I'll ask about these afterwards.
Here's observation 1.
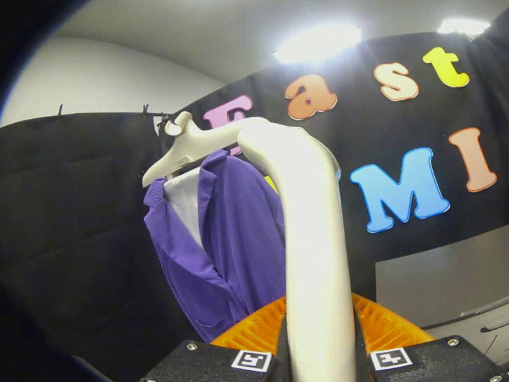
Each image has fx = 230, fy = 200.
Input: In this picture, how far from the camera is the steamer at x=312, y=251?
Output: It's about 10.5 centimetres away.
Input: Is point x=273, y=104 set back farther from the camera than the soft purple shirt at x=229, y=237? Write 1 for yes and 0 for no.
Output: 1
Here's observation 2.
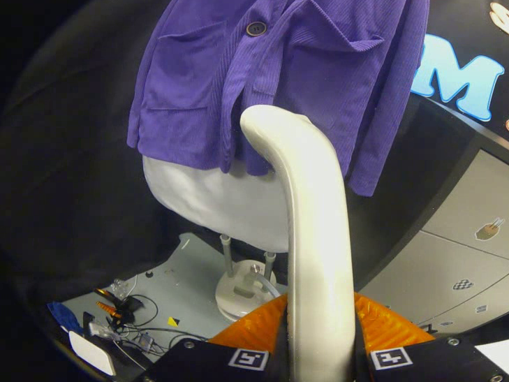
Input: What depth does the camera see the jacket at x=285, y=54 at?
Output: I'd say 18.0 centimetres.
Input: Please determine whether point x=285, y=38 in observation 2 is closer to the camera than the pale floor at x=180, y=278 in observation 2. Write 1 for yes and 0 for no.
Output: 1
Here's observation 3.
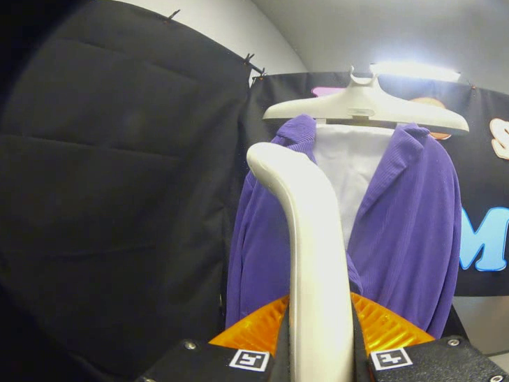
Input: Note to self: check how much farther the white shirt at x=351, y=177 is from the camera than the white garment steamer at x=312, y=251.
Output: It's 19.9 centimetres farther away.
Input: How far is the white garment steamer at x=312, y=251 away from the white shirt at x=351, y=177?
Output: They're about 23.5 centimetres apart.
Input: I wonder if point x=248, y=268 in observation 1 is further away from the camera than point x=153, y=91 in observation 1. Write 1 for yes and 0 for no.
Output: 0
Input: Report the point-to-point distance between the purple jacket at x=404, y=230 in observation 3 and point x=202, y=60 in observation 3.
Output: It's about 108.6 centimetres.
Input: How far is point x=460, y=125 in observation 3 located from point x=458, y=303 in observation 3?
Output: Best guess: 50.1 centimetres.
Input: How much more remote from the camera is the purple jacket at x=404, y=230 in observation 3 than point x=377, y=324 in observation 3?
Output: Roughly 16.4 centimetres farther from the camera.
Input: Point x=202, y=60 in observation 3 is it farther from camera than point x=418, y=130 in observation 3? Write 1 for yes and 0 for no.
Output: 1
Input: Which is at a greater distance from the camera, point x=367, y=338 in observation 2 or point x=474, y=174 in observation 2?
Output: Point x=474, y=174 in observation 2 lies farther out.
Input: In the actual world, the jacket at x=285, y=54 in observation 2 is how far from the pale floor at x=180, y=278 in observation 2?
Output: roughly 104.3 centimetres
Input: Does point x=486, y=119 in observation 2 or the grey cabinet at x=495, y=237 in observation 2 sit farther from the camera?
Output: I'd go with point x=486, y=119 in observation 2.
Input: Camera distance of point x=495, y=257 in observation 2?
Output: Roughly 17.8 centimetres from the viewpoint.
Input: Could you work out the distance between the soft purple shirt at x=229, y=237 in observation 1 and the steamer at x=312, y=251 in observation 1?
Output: Around 31.3 centimetres.
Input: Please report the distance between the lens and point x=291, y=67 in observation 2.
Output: Estimated at 18.7 centimetres.
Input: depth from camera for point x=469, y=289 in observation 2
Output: Roughly 24.1 centimetres from the viewpoint.
